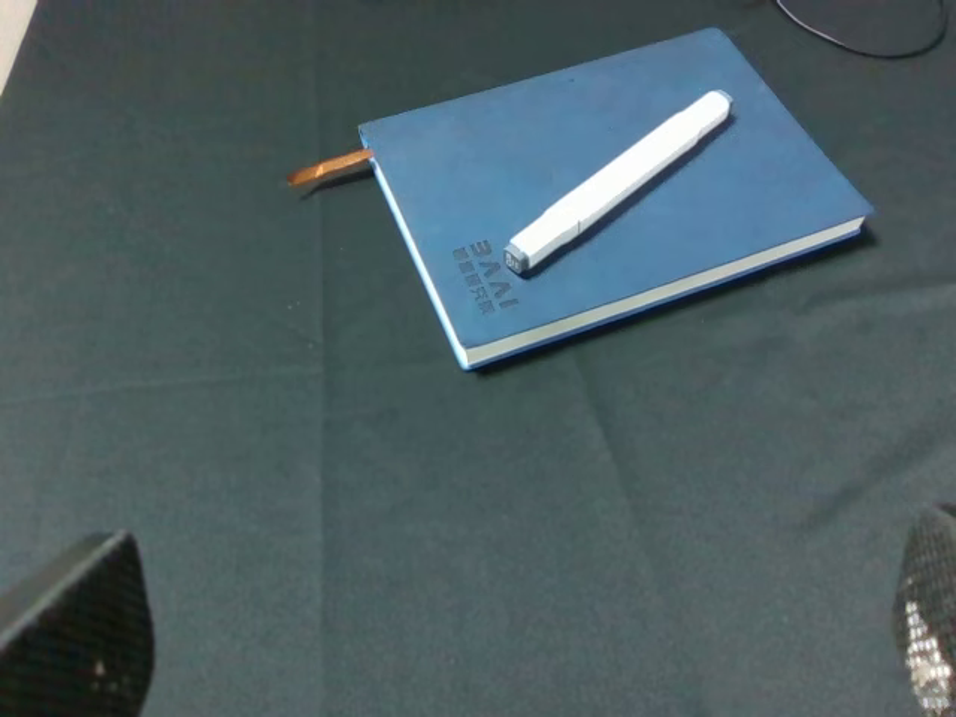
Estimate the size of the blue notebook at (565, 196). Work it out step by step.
Real size ≈ 20.7 cm
Edges: (409, 249), (793, 121)
Size in pixels = √((793 − 409)² + (249 − 121)²) = 405 px
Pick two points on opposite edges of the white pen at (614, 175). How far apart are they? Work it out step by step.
Real size ≈ 1.7 cm
Edges: (606, 165), (628, 194)
Size in pixels = √((628 − 606)² + (194 − 165)²) = 36 px
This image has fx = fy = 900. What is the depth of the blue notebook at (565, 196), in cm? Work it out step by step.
Distance = focal length × real size ÷ size in pixels = 900 × 20.7 ÷ 405 = 46.0 cm
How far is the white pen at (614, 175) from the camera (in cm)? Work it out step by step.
Distance = focal length × real size ÷ size in pixels = 900 × 1.7 ÷ 36 = 42.5 cm
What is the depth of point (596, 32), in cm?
53.5
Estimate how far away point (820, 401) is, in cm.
39.2
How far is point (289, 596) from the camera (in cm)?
34.3
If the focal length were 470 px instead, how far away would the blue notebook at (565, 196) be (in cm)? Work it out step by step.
Distance = focal length × real size ÷ size in pixels = 470 × 20.7 ÷ 405 = 24.0 cm
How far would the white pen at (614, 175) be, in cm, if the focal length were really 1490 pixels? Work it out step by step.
Distance = focal length × real size ÷ size in pixels = 1490 × 1.7 ÷ 36 = 70.4 cm
